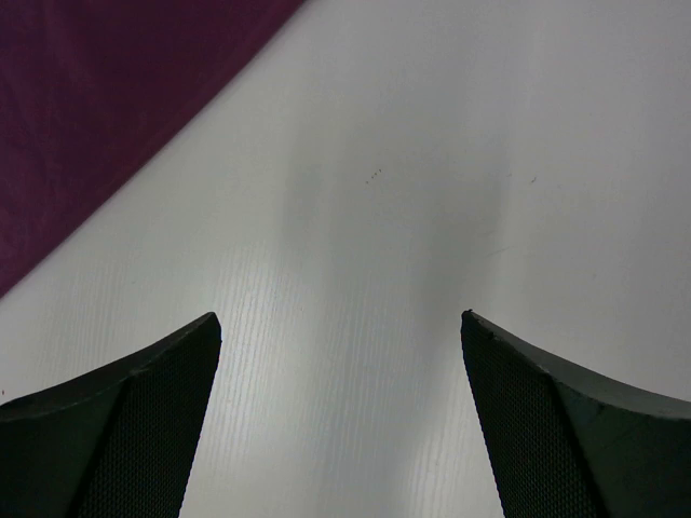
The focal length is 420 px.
How far does the camera sit from the point at (436, 255)?
Answer:
Roughly 28.3 centimeters.
the depth at the point at (590, 478)?
Answer:
About 7.1 centimeters.
Is the point at (615, 153) nearer the camera than the point at (163, 140) is? Write 1 for yes and 0 for no.
Answer:
1
The point at (319, 387) and the point at (474, 360): which is further from the camera?
Answer:
The point at (319, 387), it's more distant.
Can you tell how far the point at (166, 323) is from the camera?
Answer:
Approximately 31.6 centimeters.
